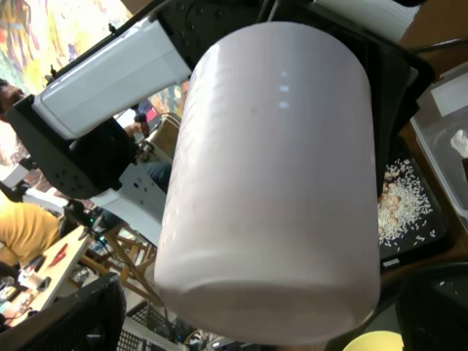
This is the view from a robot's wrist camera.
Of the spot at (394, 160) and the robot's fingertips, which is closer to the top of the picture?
the spot at (394, 160)
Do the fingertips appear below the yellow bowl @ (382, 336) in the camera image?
no
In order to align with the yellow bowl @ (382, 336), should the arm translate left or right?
right
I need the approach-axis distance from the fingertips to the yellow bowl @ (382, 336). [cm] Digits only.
19.1
